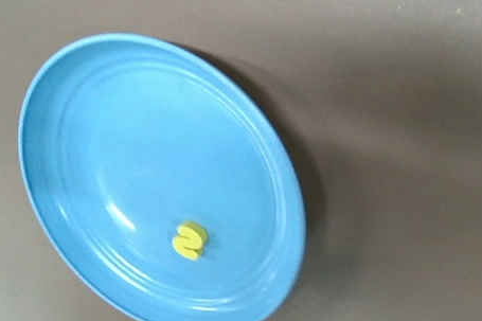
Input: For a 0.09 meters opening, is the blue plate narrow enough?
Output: No.
